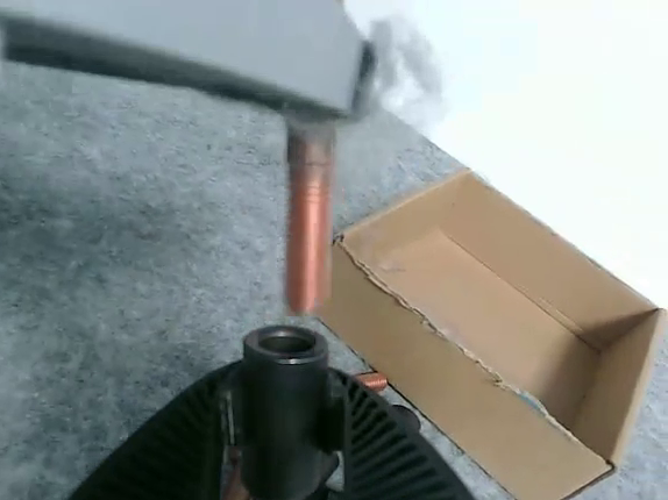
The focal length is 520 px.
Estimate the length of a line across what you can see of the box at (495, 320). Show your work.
Physical span ≈ 15.0 cm
Edge pixels: (378, 213), (627, 440)
Apparent span = sqrt((627 - 378)^2 + (440 - 213)^2) = 337 px
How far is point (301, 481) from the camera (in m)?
0.121
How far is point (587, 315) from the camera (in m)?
0.338
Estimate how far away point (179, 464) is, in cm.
9.1
